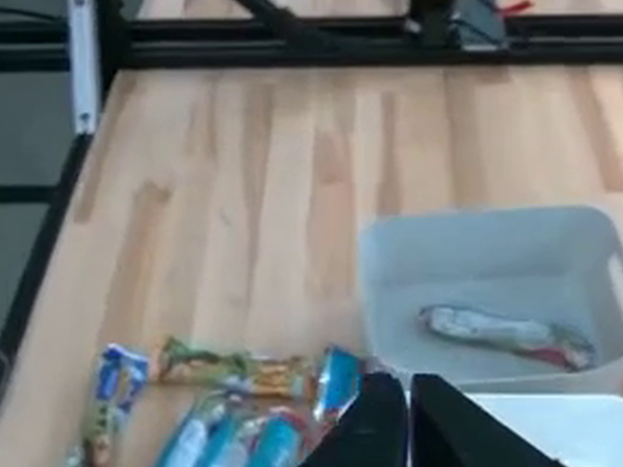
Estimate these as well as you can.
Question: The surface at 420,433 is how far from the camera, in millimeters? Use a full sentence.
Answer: Relative to the camera, the surface at 420,433 sits at a depth of 86 mm.

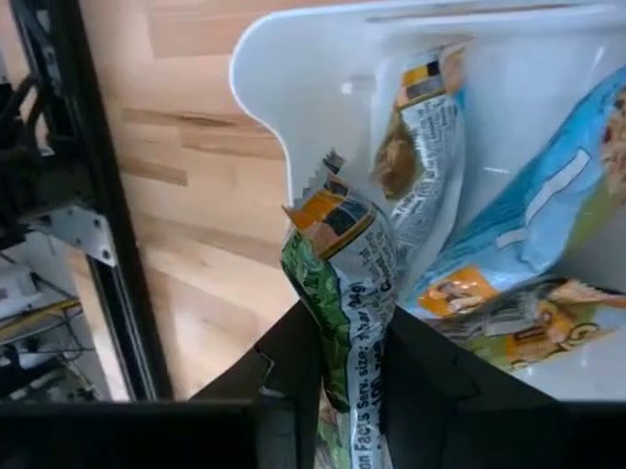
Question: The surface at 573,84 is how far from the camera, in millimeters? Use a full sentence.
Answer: Relative to the camera, the surface at 573,84 sits at a depth of 136 mm.

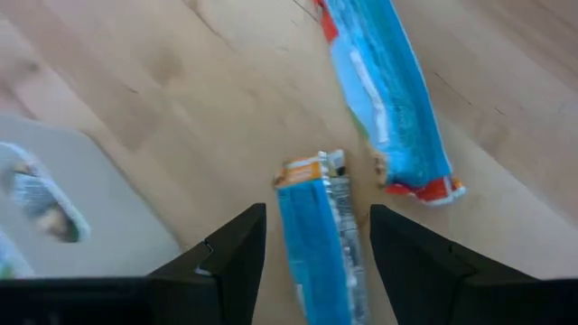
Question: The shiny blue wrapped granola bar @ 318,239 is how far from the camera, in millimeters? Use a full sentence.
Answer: Relative to the camera, the shiny blue wrapped granola bar @ 318,239 sits at a depth of 136 mm.

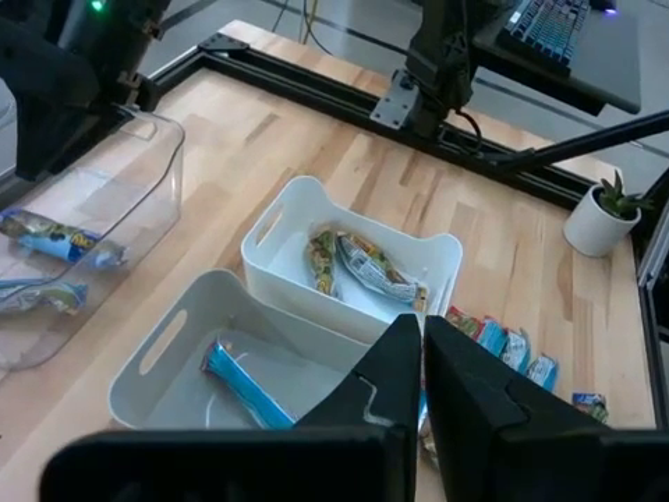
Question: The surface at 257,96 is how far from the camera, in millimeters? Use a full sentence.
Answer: Relative to the camera, the surface at 257,96 sits at a depth of 705 mm.

